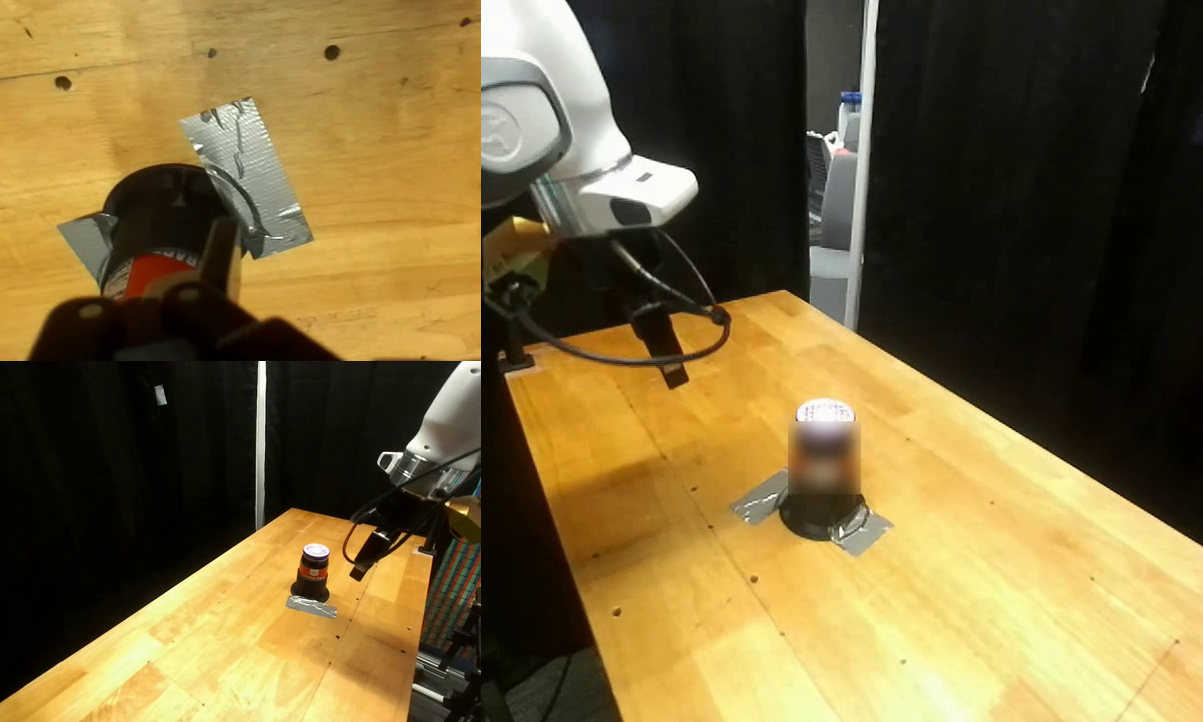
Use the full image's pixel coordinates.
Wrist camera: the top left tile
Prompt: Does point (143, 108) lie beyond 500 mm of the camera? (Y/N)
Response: N

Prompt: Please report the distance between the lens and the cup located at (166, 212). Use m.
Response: about 0.346 m

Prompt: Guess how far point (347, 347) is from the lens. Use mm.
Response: about 476 mm

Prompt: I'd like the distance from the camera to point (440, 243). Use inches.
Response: about 16.0 in

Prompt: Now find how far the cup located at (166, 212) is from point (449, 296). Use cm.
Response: about 24.7 cm

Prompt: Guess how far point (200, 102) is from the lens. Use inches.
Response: about 13.4 in

